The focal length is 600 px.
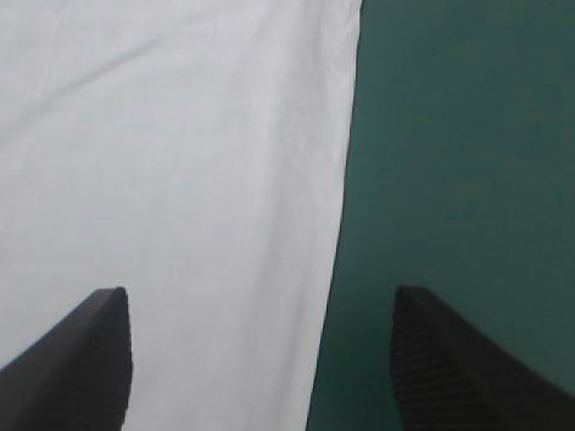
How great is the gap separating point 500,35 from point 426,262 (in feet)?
0.343

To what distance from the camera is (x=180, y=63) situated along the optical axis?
27.8 cm

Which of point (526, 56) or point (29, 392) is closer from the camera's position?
point (29, 392)

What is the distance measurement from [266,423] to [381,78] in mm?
155

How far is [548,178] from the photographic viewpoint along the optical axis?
9.92 inches

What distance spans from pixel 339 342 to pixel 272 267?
0.135ft

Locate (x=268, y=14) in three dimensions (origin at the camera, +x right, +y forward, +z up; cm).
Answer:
(-0.9, 27.7, 9.5)

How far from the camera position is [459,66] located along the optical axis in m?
0.266

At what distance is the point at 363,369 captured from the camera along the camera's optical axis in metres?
0.252

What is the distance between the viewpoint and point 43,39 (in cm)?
29.8

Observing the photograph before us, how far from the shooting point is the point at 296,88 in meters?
0.271

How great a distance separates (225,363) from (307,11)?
163 mm

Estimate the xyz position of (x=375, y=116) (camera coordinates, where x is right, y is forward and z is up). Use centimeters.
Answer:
(3.9, 26.8, 4.4)

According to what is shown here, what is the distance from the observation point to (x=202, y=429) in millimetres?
254

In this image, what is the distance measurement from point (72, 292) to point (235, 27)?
0.471 ft

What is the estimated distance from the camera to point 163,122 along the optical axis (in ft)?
0.913

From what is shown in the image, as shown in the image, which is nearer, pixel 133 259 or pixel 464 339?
pixel 464 339

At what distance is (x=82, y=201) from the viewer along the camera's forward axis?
27.7 cm

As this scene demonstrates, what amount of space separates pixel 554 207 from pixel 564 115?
0.039 meters

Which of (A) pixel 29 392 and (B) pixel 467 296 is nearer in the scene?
(A) pixel 29 392

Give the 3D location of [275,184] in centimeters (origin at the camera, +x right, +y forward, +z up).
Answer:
(-0.5, 26.5, 1.4)
